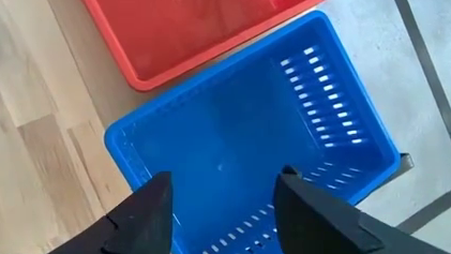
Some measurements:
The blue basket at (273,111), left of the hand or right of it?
Right
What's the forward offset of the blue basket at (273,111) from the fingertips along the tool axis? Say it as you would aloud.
Sixteen centimetres
